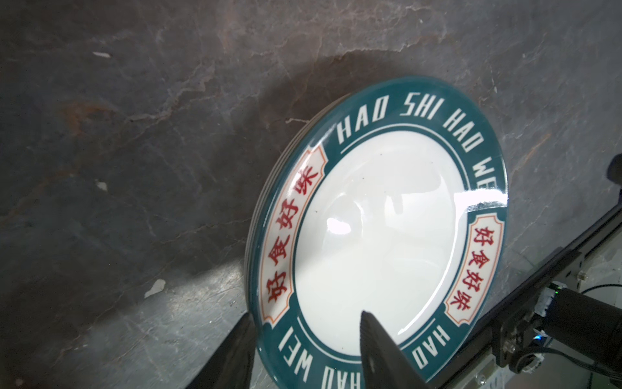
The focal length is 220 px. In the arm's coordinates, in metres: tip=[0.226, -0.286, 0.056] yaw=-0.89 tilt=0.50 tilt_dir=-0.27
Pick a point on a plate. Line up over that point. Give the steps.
Plate: at (376, 232)
Going straight down, the gripper lands at: (287, 290)
Error right in the picture ≈ 0.066 m
Error up in the picture ≈ 0.018 m
Picture right, in the arm's axes = (cos(yaw), sin(yaw)) = (cos(-0.89), sin(-0.89)) = (0.629, -0.777)
Picture up, in the arm's axes = (-sin(yaw), cos(yaw)) = (0.777, 0.629)
Move = error right × picture right + error up × picture up = 0.066 × (0.629, -0.777) + 0.018 × (0.777, 0.629) = (0.056, -0.040) m
Target = tip + move = (0.226, -0.286) + (0.056, -0.040) = (0.282, -0.326) m
Distance to move = √(0.056² + (-0.040)²) = 0.069 m
Lined up to begin with (within 0.02 m)? 0.069 ≥ 0.02, so no
